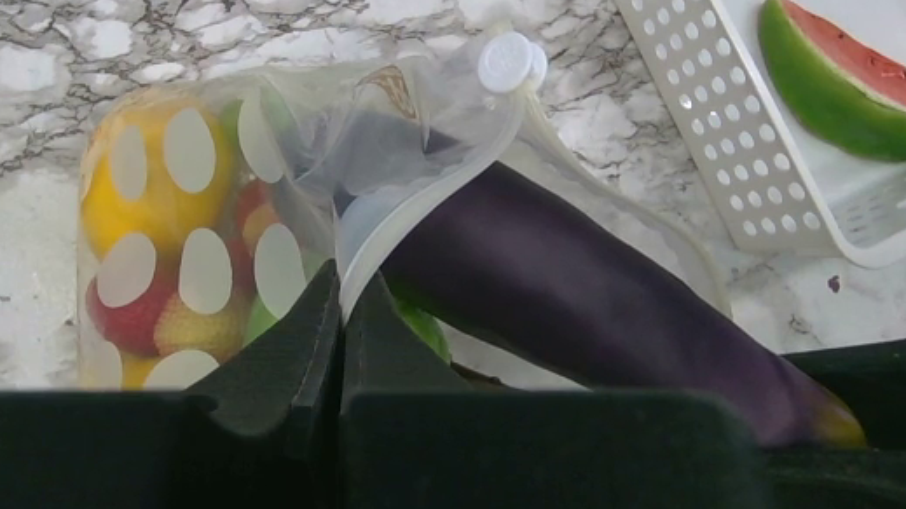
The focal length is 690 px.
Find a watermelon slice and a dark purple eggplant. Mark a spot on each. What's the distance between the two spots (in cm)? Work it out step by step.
Watermelon slice: pixel (856, 98), depth ≈ 35.8 cm
Dark purple eggplant: pixel (514, 267), depth ≈ 18.5 cm
Gap across the image ≈ 22.6 cm
Depth gap = 35.8 - 18.5 = 17.3 cm
Total distance = √(gap across the image² + depth gap²) = √(22.6² + 17.3²) = 28.5 cm
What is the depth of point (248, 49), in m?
0.36
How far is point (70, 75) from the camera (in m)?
0.35
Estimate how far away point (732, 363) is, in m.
0.18
